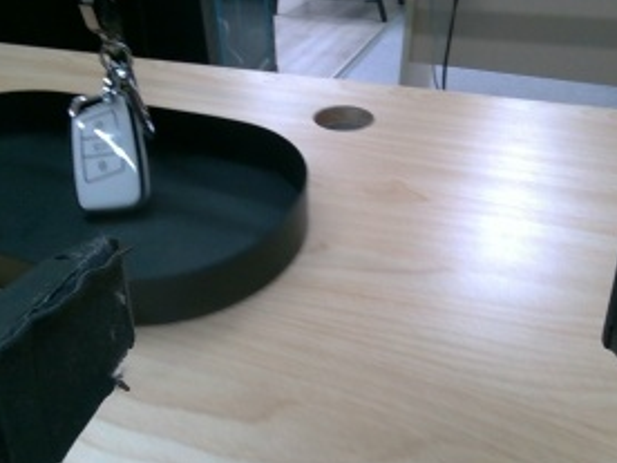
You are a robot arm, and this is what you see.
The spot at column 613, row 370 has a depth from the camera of 20 cm.
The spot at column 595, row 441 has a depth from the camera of 17 cm.
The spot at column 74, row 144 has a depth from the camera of 28 cm.
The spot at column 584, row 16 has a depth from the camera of 121 cm.
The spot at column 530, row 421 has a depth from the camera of 18 cm.
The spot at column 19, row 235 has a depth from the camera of 28 cm.
